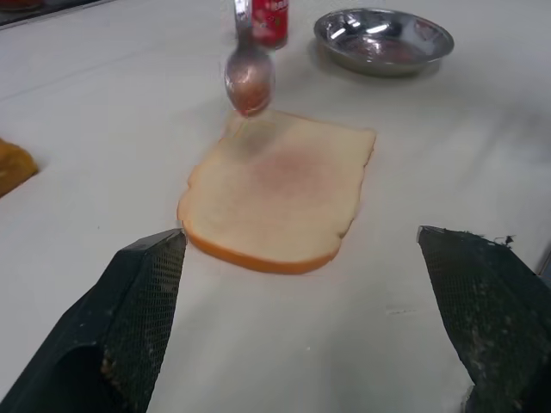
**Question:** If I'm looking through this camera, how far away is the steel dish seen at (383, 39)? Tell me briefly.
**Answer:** The steel dish seen at (383, 39) lies at roughly 37.9 centimetres from the camera.

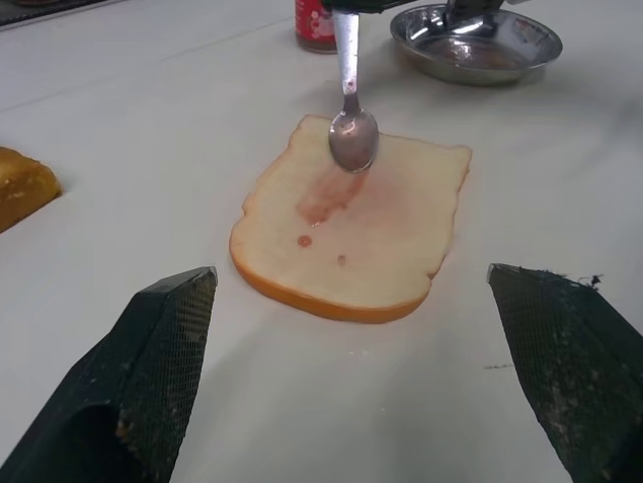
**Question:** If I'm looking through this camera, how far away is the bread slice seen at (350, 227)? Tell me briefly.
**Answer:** The bread slice seen at (350, 227) lies at roughly 19.2 centimetres from the camera.

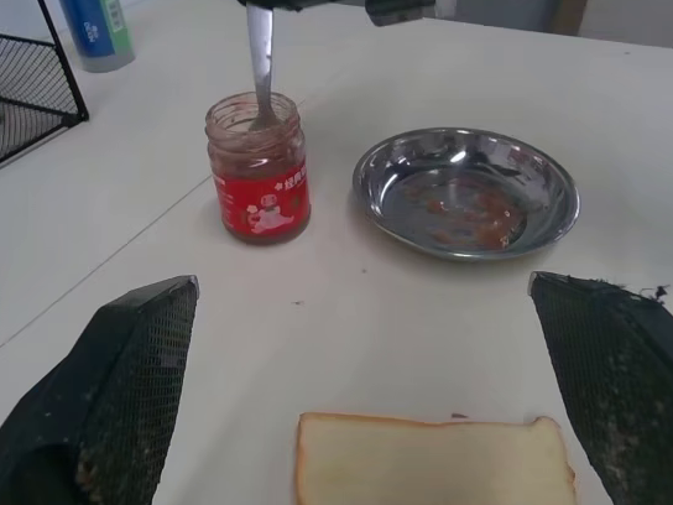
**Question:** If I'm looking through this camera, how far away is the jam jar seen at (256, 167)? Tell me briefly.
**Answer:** The jam jar seen at (256, 167) lies at roughly 27.0 centimetres from the camera.

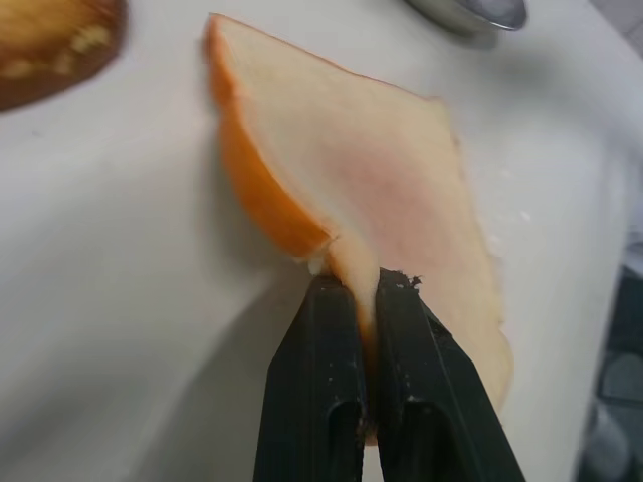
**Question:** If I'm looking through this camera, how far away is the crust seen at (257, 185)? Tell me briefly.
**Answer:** The crust seen at (257, 185) lies at roughly 9.6 centimetres from the camera.

